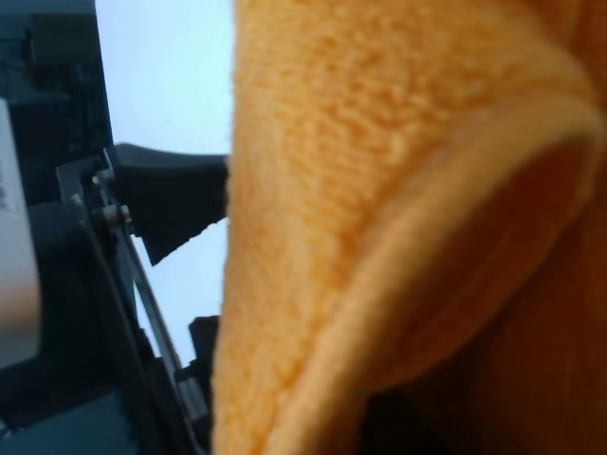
point column 139, row 22 depth from viewpoint: 0.353 m
point column 188, row 258 depth value: 0.390 m
point column 197, row 310 depth estimate: 0.397 m
depth reading for point column 144, row 132: 0.402 m
distance point column 197, row 310 to point column 173, row 271: 0.046 m
closer one (point column 213, row 81, point column 209, row 294): point column 213, row 81
camera depth of point column 173, row 271: 0.428 m
